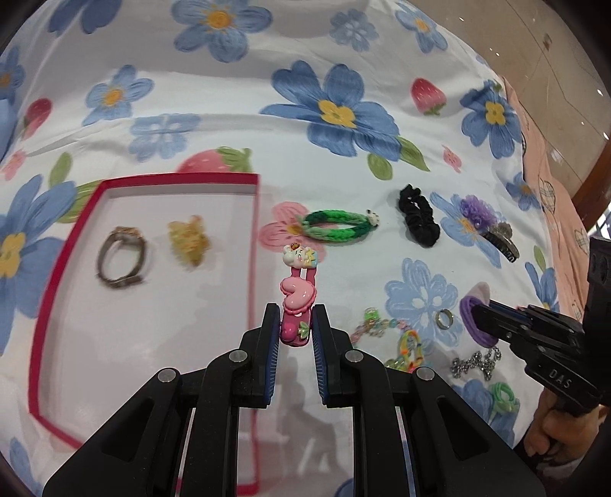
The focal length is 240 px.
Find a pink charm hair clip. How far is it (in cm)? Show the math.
Position in the image: (300, 290)
Edge pixels: (284, 294), (316, 295)
Size in the image = √((316 − 284)² + (295 − 294)²) = 32 px
Real size ≈ 1.7 cm
Depth = focal length × real size ÷ size in the image = 240 × 1.7 ÷ 32 = 12.8 cm
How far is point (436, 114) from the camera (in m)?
0.453
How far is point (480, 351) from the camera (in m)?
0.192
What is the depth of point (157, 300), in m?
0.177
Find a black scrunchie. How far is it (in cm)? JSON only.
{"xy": [416, 209], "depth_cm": 26.9}
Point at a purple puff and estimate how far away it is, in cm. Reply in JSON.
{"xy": [482, 216], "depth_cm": 32.1}
